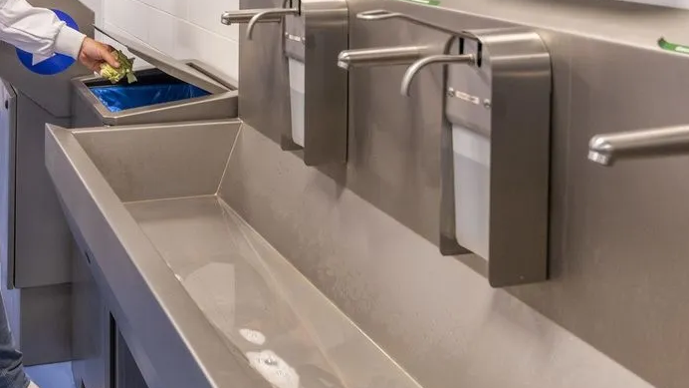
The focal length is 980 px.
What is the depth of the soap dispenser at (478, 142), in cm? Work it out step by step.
Edge pixels: (479, 30), (509, 286)
Actual size ≈ 28.4 cm
Apparent size = √((509 − 479)² + (286 − 30)²) = 258 px
Depth = focal length × actual size / apparent size = 980 × 28.4 / 258 = 107.9 cm
